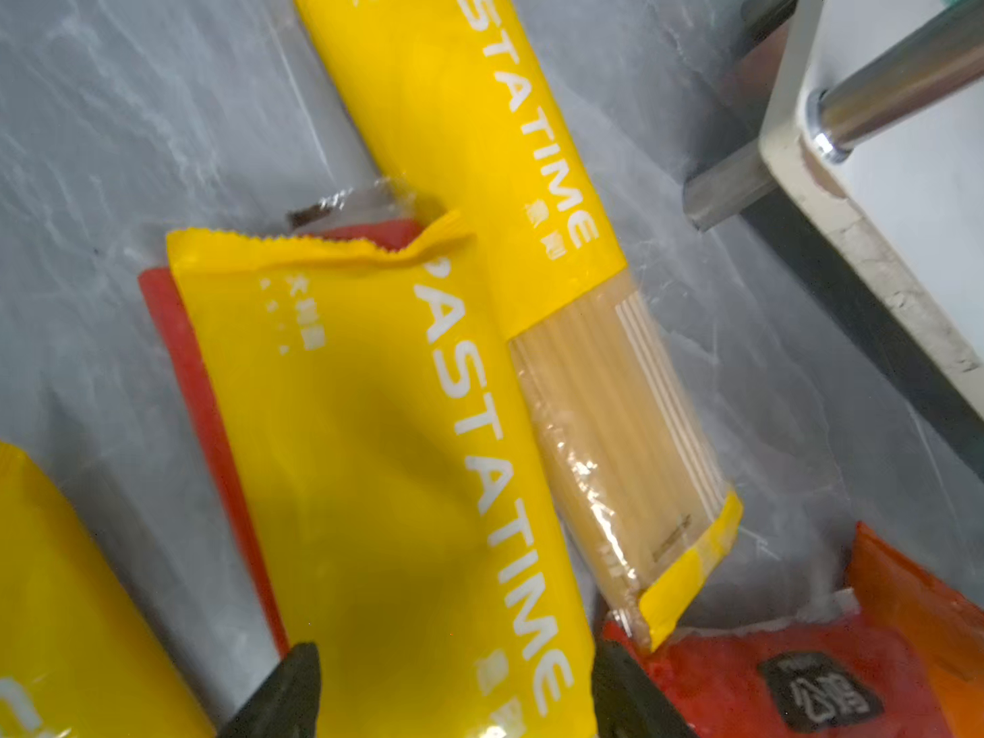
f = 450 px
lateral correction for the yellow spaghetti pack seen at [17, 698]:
left 9 centimeters
